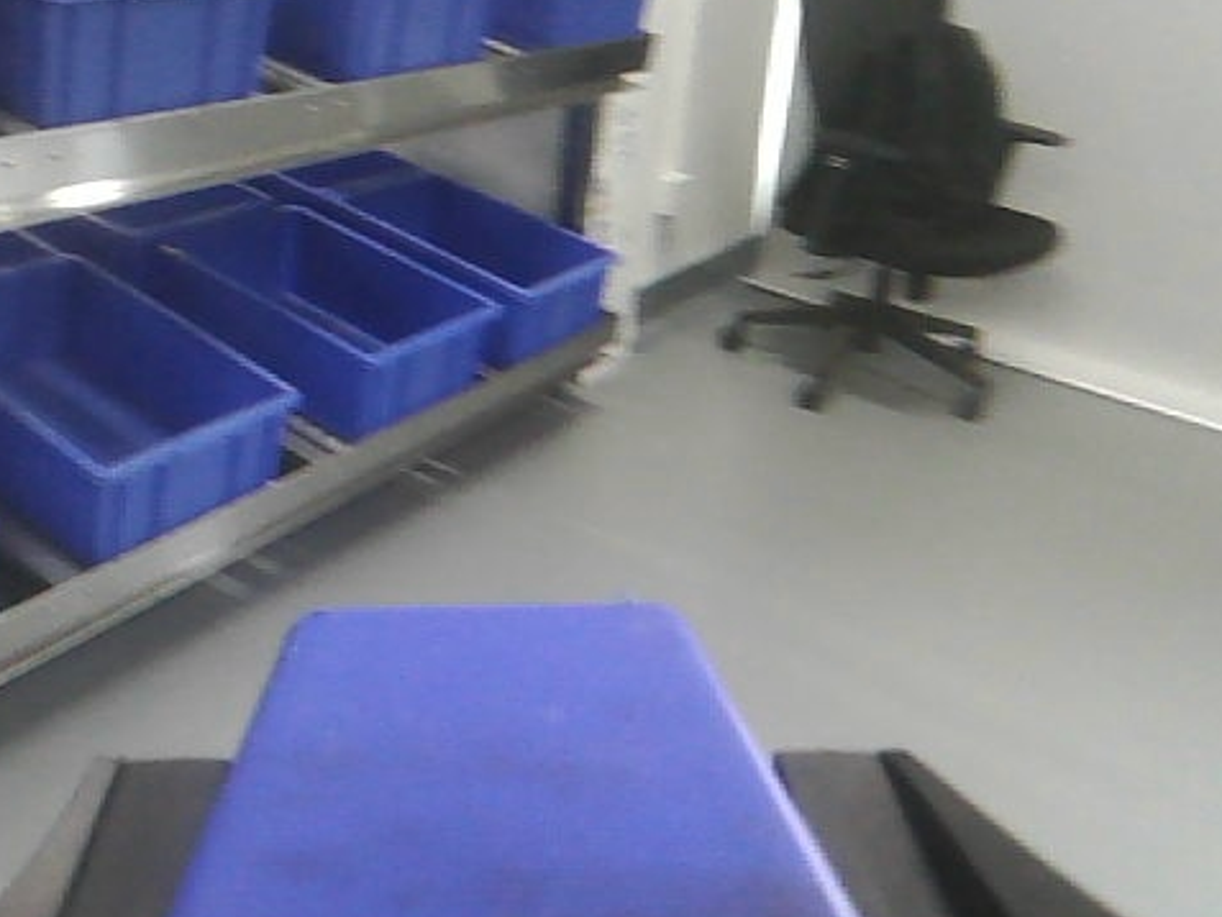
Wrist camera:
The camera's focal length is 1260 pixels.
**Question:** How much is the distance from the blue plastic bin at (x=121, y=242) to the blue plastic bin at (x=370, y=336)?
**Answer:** Around 18 inches.

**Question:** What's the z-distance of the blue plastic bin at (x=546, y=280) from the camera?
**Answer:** The camera is 95 inches from the blue plastic bin at (x=546, y=280).

